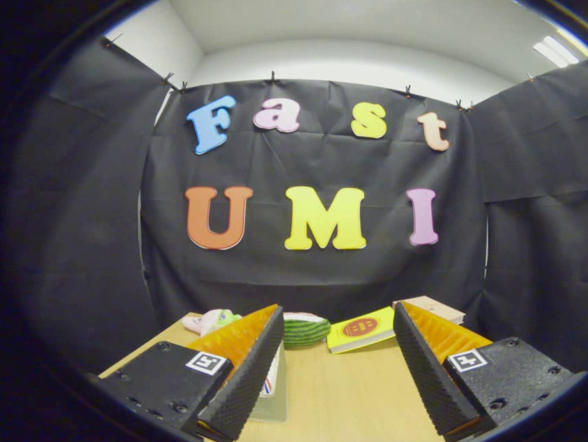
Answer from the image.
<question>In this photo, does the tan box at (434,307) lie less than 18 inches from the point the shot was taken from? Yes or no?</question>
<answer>no</answer>
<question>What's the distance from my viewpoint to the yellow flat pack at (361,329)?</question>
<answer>I'd estimate 25.8 inches.</answer>
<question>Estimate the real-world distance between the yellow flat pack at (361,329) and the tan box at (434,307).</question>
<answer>Close to 12.4 inches.</answer>
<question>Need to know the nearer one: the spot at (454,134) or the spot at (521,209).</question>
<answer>The spot at (521,209), by the look of it.</answer>
